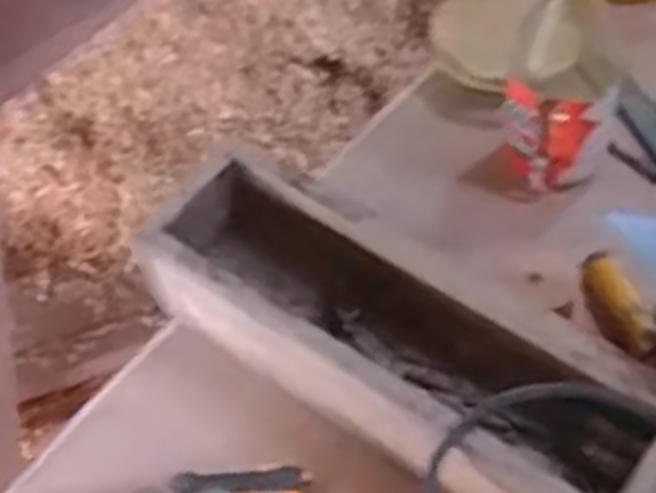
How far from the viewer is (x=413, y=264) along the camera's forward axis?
62.7cm

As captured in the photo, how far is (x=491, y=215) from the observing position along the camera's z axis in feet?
2.40

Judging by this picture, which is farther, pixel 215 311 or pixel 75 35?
pixel 75 35

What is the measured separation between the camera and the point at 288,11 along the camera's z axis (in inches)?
57.37

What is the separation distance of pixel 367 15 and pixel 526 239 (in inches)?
32.60

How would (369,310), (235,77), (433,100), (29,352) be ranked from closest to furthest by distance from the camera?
(369,310) < (433,100) < (29,352) < (235,77)

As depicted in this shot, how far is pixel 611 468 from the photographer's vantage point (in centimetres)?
57.8

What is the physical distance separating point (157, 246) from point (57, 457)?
0.14 m

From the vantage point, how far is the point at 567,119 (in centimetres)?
65.9

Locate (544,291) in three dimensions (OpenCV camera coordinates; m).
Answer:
(0.123, 0.026, 0.627)

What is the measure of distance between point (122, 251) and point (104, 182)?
0.356 feet

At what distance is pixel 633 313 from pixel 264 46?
930 millimetres

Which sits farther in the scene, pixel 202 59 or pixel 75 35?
pixel 202 59

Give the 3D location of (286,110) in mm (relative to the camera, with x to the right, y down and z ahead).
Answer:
(-55, -180, 1466)

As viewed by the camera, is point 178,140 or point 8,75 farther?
point 178,140

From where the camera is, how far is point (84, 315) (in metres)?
1.36

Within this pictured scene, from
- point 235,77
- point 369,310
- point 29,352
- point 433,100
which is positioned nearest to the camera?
point 369,310

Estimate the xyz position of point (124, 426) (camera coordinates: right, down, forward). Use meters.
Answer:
(-0.118, 0.105, 0.652)

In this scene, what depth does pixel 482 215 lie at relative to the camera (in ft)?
2.41

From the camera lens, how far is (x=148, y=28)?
1.51 m

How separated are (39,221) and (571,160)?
1.02 metres

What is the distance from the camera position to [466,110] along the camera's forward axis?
78.5cm

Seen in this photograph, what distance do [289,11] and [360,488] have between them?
95.6 cm
